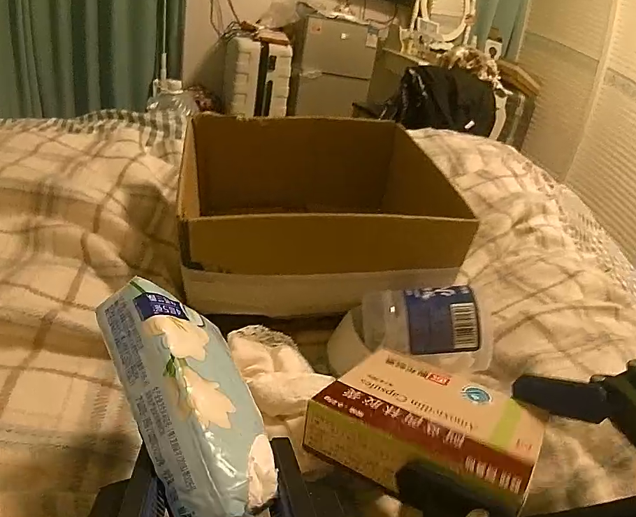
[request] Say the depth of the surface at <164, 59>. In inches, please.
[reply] Around 84.1 in.
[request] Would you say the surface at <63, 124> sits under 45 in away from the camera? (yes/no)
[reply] yes
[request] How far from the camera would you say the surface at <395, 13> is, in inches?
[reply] Around 92.2 in.
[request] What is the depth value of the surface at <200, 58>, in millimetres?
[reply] Its depth is about 2182 mm.
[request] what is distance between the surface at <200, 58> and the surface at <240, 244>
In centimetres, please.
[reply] roughly 228.9 cm
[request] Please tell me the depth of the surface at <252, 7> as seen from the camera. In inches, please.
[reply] 82.4 in.
